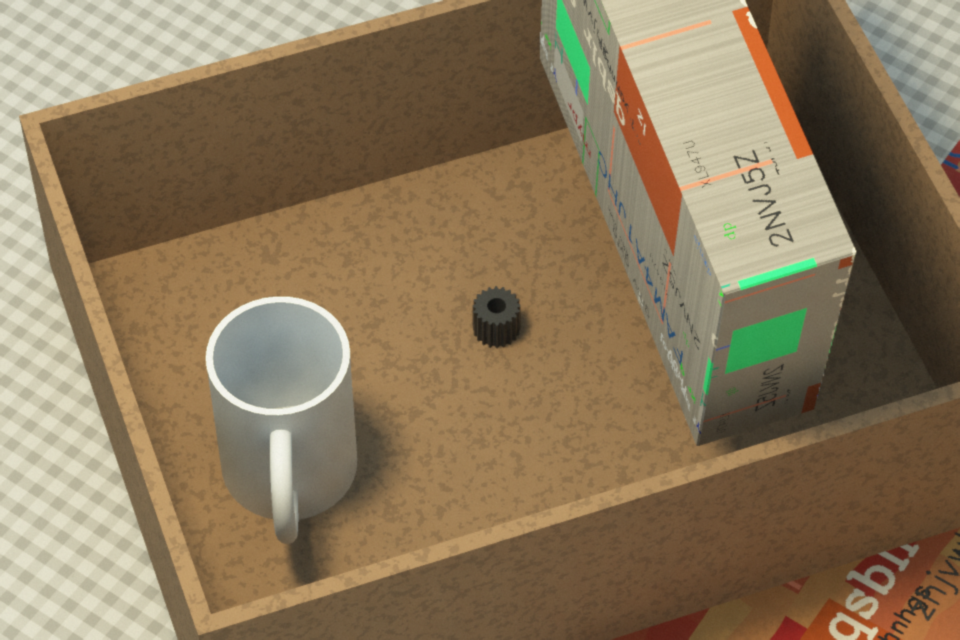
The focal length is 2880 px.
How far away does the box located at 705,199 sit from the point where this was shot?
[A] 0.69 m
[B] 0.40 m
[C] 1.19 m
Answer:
[C] 1.19 m
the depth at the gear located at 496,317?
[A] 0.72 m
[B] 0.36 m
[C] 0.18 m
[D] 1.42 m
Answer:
[D] 1.42 m
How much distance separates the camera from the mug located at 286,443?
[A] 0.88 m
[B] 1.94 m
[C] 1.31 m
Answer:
[C] 1.31 m
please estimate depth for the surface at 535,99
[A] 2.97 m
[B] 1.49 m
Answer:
[B] 1.49 m
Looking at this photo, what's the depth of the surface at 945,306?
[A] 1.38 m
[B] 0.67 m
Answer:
[A] 1.38 m
